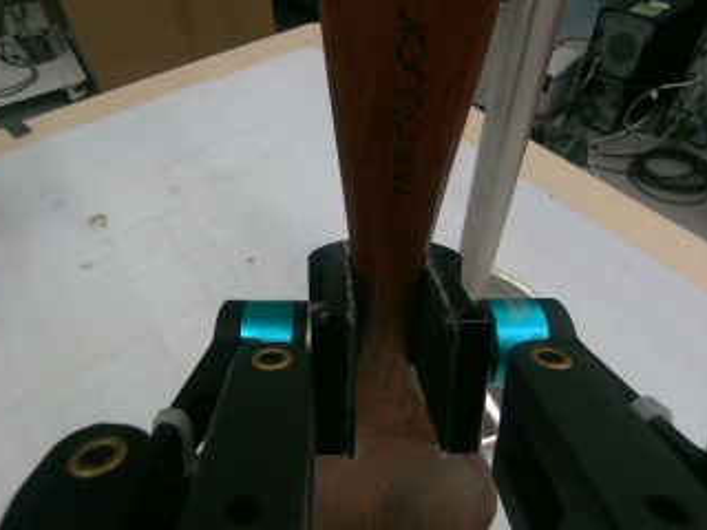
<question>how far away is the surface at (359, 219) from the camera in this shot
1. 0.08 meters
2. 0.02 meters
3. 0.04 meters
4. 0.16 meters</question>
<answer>1</answer>
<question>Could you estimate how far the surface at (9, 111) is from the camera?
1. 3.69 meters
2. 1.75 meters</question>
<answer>2</answer>
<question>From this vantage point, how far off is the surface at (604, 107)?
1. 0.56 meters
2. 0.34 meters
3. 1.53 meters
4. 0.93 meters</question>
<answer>3</answer>
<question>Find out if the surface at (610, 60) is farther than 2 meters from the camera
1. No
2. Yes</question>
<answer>1</answer>
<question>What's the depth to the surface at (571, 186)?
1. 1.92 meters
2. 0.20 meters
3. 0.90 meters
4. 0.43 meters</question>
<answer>4</answer>
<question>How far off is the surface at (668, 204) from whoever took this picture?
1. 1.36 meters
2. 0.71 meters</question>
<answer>1</answer>
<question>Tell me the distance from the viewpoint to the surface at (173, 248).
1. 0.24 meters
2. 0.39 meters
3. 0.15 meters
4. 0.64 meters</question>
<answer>2</answer>
